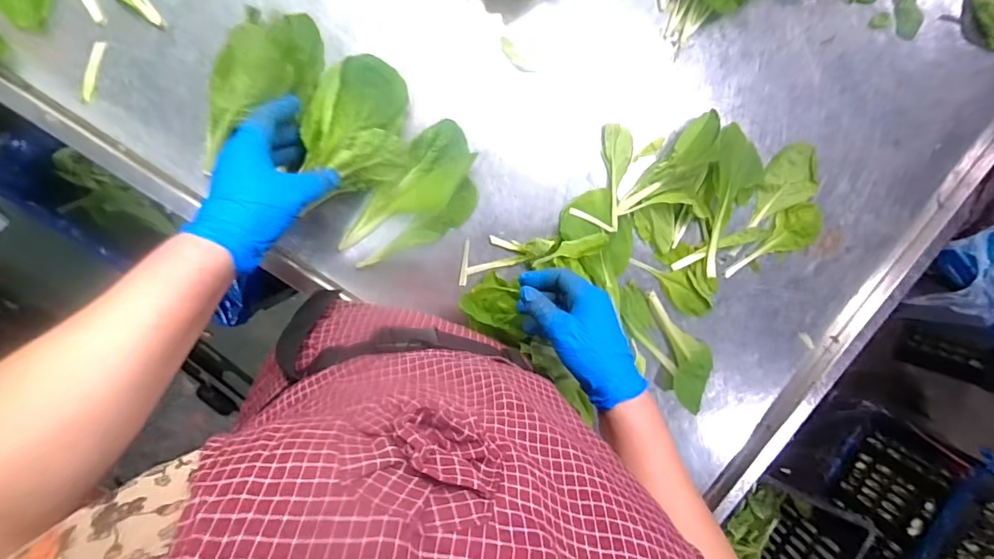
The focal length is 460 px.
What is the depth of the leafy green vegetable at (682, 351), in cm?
54.3
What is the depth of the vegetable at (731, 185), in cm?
52.2
